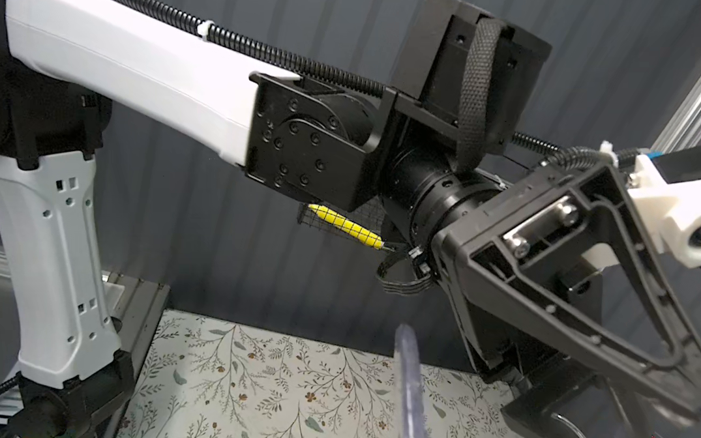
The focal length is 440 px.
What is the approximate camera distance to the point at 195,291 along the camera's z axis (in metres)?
0.81

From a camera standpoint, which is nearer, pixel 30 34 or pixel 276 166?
pixel 276 166

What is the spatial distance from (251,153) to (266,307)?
2.003 feet

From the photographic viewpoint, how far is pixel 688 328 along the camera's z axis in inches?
4.43

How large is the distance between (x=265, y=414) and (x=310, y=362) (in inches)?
5.28

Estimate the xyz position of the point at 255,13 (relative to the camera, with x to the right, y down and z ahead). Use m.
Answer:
(-0.116, -0.246, 0.622)

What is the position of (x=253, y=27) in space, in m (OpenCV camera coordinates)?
(-0.121, -0.232, 0.629)

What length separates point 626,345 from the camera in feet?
0.38

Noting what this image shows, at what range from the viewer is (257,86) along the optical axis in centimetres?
25.9

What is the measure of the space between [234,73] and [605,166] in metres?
0.20

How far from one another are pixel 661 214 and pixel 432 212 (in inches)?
4.31

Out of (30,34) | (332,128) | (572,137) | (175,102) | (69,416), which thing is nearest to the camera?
(332,128)

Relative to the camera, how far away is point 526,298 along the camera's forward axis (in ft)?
0.44

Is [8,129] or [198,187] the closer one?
[8,129]

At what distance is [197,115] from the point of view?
0.929 ft

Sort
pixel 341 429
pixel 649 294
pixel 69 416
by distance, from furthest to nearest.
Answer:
pixel 341 429 → pixel 69 416 → pixel 649 294

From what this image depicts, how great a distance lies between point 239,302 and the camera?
83.1 centimetres

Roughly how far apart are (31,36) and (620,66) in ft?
2.42

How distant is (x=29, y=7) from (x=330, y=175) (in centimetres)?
21.5

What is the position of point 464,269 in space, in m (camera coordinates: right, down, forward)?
(0.038, 0.016, 0.142)

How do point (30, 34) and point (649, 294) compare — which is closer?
point (649, 294)

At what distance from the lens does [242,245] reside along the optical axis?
778 millimetres

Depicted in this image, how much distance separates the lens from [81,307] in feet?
1.39
